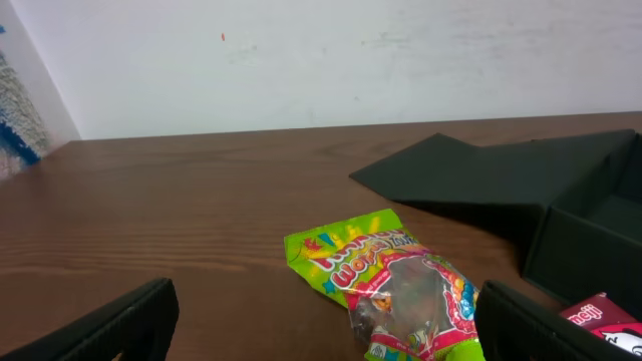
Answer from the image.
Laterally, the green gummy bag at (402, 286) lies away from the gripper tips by 6 centimetres right.
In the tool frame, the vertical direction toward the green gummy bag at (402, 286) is down.
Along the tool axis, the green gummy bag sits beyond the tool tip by 11 centimetres.
